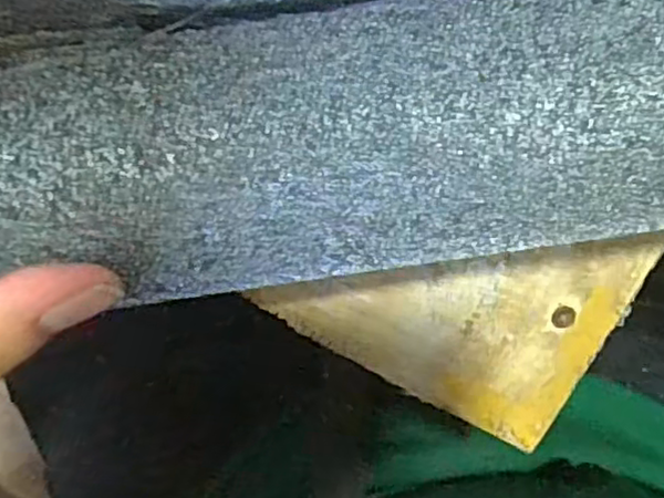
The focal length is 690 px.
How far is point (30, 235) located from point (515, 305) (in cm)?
13.8

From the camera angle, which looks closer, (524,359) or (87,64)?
(87,64)

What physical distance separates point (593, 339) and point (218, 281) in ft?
0.396

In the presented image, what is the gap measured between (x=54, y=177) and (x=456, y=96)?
4.09 inches

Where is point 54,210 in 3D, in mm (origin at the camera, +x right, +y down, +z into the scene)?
(-67, -12, 196)

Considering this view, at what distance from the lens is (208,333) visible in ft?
1.498

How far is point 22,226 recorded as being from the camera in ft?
0.652

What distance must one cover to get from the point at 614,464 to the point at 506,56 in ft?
0.773

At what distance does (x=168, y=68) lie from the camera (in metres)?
0.183

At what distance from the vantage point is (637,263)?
21.5 cm

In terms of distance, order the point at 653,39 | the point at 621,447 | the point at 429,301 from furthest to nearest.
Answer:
the point at 621,447 → the point at 429,301 → the point at 653,39

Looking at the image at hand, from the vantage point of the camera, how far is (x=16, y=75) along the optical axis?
191mm

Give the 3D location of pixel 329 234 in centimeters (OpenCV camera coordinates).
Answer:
(0.1, -0.4, 18.1)

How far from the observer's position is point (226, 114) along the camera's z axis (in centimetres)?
18.2

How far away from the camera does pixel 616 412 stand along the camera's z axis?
336 mm

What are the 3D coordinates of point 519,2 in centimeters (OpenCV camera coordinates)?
(4.6, -6.1, 16.1)

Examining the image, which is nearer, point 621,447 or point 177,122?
point 177,122

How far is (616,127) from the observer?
157mm

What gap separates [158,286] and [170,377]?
0.897ft

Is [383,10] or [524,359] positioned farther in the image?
[524,359]

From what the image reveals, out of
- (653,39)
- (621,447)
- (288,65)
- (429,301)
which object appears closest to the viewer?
(653,39)

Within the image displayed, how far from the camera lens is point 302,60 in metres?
0.174

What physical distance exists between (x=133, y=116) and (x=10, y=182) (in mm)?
35
